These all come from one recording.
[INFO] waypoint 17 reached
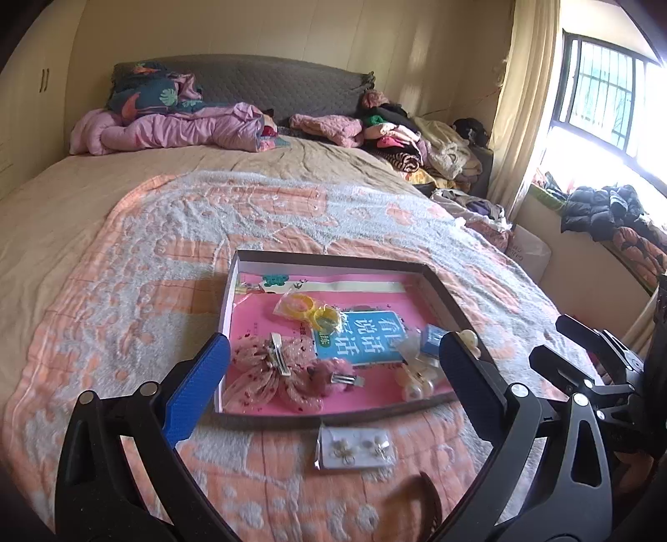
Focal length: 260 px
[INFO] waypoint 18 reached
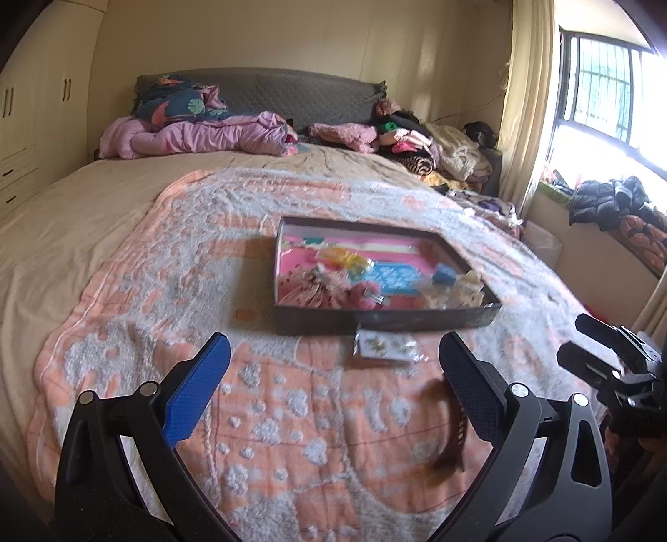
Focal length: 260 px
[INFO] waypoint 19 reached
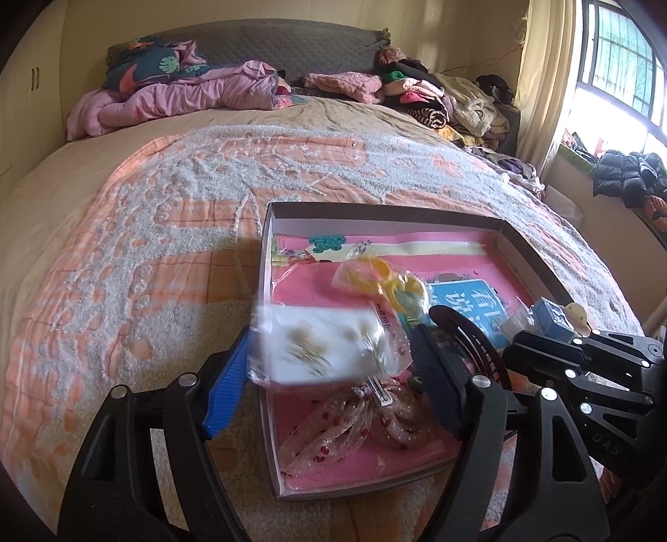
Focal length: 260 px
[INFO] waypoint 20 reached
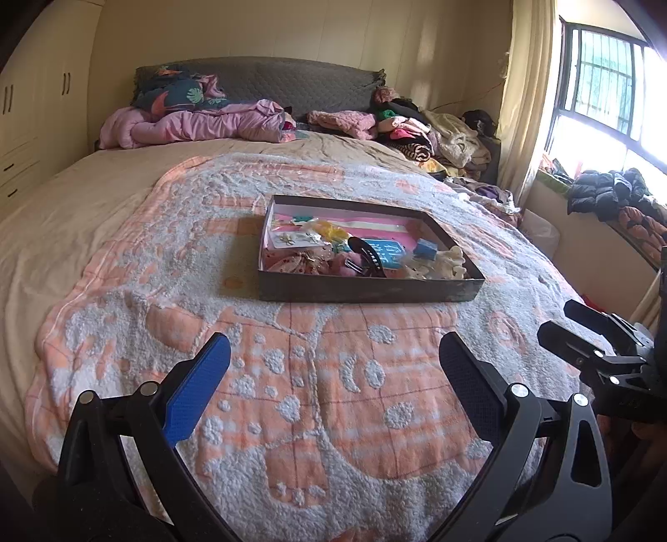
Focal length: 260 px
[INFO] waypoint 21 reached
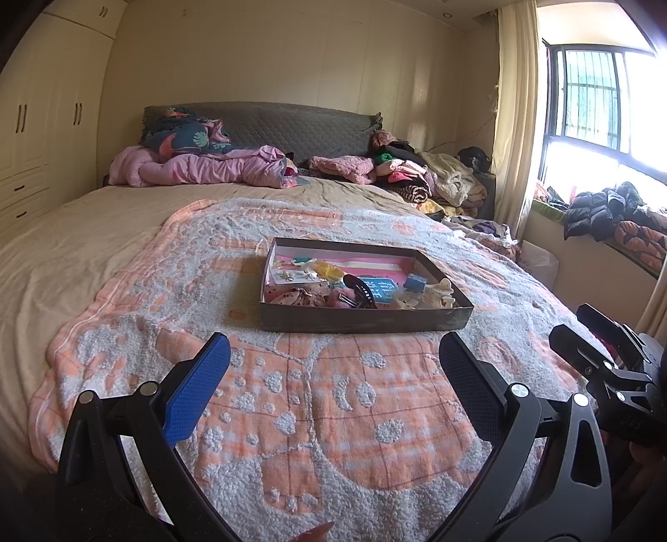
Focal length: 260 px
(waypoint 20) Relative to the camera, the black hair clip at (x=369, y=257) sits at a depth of 13.0 in.
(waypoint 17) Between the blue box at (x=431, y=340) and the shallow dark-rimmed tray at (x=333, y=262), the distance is 7.2 in.
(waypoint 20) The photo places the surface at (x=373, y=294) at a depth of 11.4 in.
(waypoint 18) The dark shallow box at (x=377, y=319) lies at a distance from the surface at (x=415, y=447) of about 5.4 in.
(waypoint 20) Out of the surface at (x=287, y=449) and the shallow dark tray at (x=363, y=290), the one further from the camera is the shallow dark tray at (x=363, y=290).
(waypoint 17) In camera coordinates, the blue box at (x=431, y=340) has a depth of 9.5 in.
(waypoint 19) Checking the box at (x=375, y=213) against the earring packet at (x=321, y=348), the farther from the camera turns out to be the box.
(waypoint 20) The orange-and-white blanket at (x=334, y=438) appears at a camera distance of 6.6 in.
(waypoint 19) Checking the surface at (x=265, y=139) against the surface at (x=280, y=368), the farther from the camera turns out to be the surface at (x=265, y=139).
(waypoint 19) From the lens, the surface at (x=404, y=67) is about 49.8 in away.
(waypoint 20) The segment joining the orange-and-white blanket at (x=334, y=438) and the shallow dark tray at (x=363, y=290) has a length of 6.4 in.
